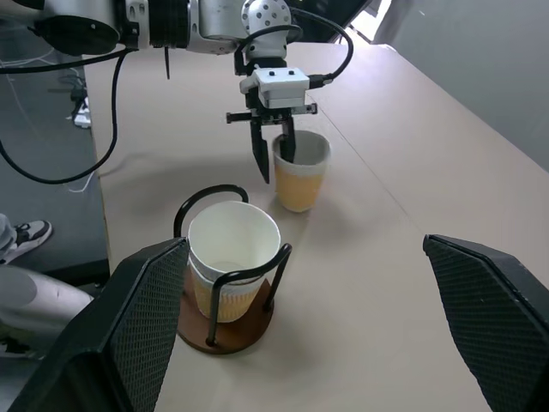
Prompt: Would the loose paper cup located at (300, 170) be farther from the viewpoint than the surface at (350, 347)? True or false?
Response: True.

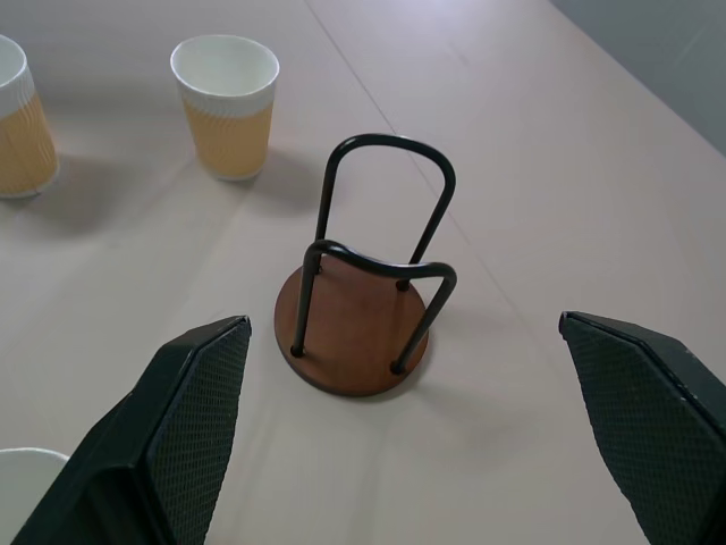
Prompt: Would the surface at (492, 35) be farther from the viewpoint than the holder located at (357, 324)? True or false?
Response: True.

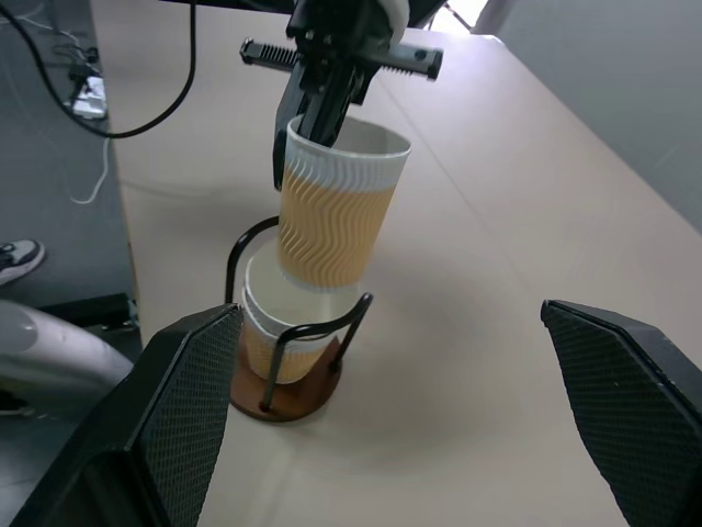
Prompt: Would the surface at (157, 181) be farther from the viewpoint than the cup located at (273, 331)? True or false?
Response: True.

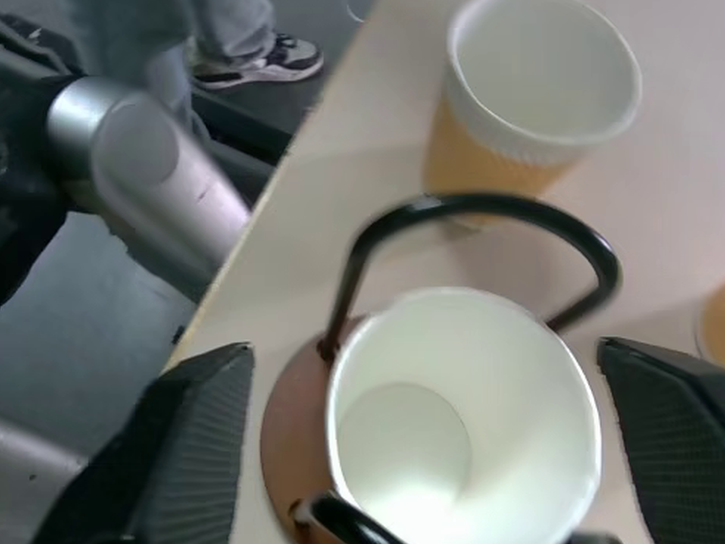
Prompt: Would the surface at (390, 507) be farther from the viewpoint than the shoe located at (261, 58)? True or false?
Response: False.

